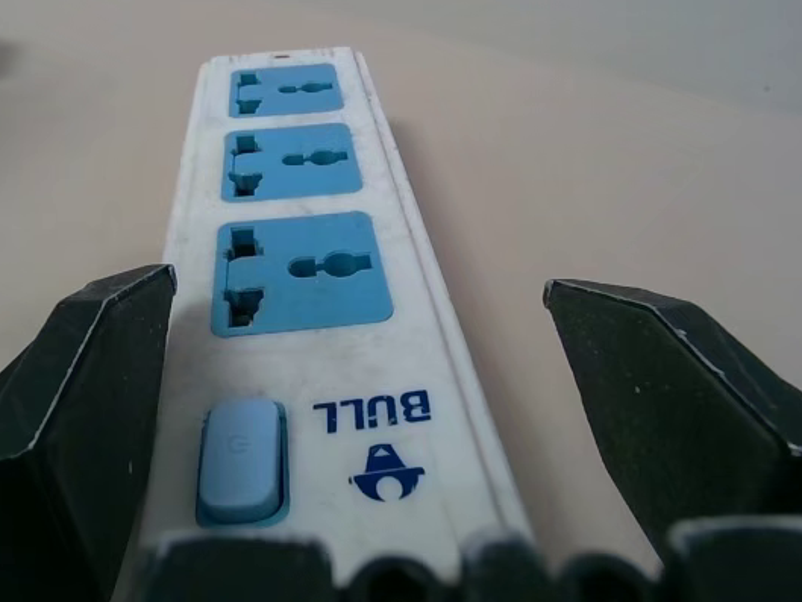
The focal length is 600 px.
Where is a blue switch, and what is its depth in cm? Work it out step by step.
Location: (243, 454)
Opposite edges: (241, 399), (241, 522)
Apparent span = 522 − 399 = 123 px
Actual span ≈ 1.7 cm
Distance = focal length × actual span ÷ apparent span = 600 × 1.7 ÷ 123 = 8.3 cm
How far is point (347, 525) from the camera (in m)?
0.074
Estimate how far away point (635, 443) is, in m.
0.078
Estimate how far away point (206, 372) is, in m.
0.095
